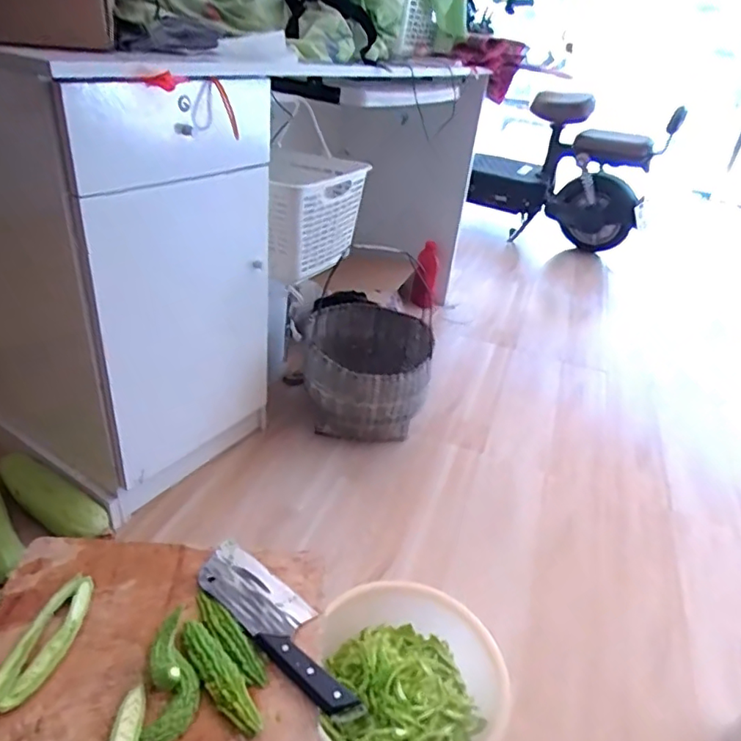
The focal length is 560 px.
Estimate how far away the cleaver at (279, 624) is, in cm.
69.1
